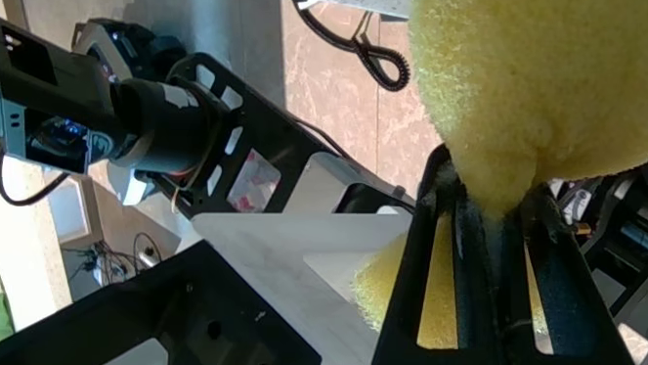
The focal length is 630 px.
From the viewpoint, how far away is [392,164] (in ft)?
5.96

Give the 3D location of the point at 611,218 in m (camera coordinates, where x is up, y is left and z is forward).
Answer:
(-0.067, -0.526, 1.085)

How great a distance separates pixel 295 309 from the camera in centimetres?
31.2

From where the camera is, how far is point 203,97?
679 millimetres

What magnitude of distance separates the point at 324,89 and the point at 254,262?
1.66 metres

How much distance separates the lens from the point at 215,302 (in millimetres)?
311

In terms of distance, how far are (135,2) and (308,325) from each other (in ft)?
8.52

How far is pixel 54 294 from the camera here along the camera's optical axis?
1.44 metres

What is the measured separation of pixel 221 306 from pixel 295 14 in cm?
173.1

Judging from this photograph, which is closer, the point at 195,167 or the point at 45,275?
the point at 195,167

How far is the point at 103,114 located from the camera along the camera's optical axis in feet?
1.90

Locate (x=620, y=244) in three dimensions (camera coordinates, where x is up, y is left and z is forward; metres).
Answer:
(-0.112, -0.535, 1.068)

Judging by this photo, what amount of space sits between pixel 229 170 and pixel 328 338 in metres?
0.40

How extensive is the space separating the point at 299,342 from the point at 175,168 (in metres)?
0.42

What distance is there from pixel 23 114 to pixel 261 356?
32.3 centimetres

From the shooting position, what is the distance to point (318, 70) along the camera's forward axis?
1.96 metres

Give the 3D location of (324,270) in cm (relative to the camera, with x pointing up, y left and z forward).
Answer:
(-5.1, -0.3, 36.7)

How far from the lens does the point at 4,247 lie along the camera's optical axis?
1.60 meters

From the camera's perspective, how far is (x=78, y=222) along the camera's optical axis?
3.72 m

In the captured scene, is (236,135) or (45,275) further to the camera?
(45,275)
